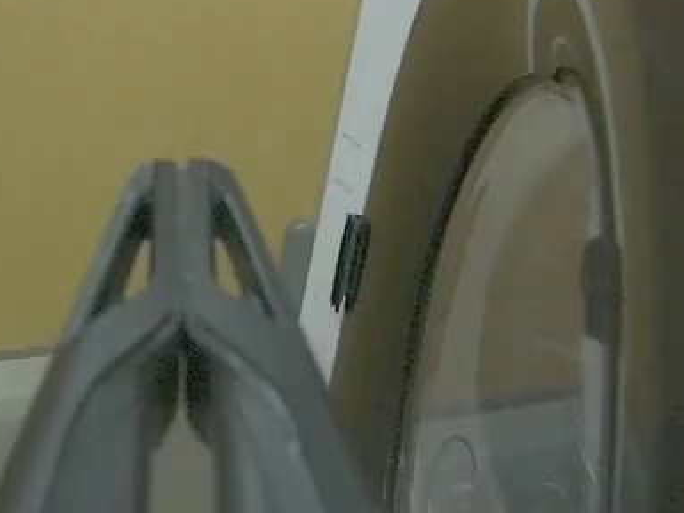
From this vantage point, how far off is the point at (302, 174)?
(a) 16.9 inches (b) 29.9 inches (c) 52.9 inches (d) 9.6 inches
(c)
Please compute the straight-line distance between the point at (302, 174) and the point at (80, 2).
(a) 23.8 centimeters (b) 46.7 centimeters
(b)
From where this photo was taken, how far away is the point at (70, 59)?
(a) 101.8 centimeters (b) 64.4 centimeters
(a)
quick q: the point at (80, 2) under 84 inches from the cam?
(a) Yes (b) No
(a)
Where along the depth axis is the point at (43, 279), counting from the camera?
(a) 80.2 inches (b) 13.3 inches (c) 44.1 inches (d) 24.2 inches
(c)
